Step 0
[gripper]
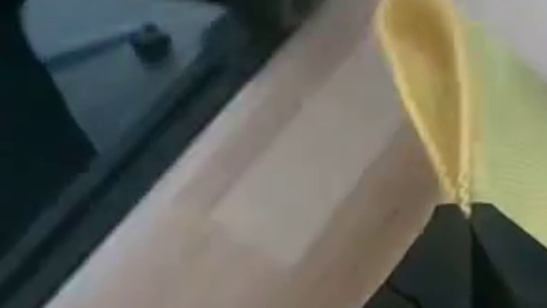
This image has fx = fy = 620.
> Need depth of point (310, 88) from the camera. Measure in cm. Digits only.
22.4
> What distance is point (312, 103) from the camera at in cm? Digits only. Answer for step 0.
22.2
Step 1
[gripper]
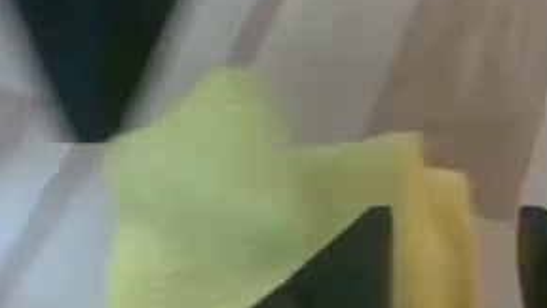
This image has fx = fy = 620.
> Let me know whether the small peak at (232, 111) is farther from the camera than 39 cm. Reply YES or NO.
NO
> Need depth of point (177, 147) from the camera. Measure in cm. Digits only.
18.1
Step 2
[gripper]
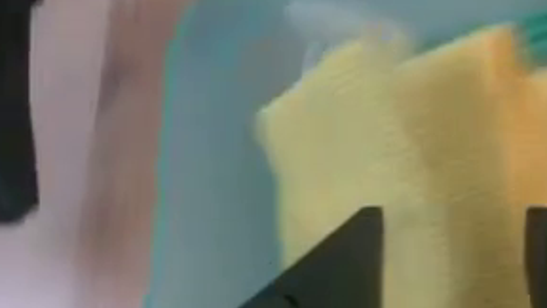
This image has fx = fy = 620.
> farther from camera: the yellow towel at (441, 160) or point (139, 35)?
point (139, 35)
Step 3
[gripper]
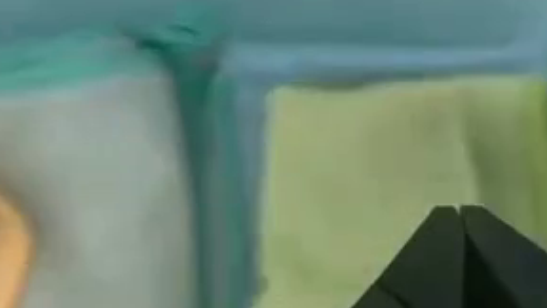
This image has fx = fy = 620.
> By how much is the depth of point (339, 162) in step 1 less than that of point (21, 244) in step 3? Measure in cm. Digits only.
2.5
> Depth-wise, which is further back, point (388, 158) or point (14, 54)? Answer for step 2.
point (14, 54)
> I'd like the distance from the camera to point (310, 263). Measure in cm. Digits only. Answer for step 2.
8.1
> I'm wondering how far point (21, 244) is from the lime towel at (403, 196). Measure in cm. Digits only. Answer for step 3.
10.8
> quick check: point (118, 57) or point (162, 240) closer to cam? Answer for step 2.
point (162, 240)
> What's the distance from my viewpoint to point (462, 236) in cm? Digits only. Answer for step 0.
8.7
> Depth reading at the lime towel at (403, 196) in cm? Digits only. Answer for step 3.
16.1
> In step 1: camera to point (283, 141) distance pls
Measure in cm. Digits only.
17.7
